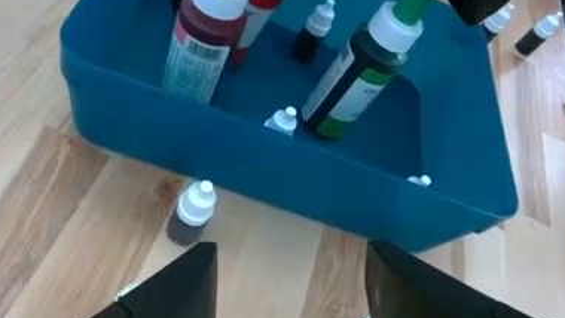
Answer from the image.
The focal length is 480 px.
What's the z-distance of the spot at (486, 9) from the camera (mm)? Answer in a sentence. It's roughly 245mm from the lens.
Camera-to-spot at (189, 18) range (mm)? Tell me briefly. Roughly 239mm.
Of the two, the spot at (538, 223) and the spot at (519, 39), which is closest to the camera? Answer in a sentence. The closer one is the spot at (538, 223).
Estimate the camera's range to the spot at (158, 67). Answer in mm. Tell me briefly. Depth: 320mm.
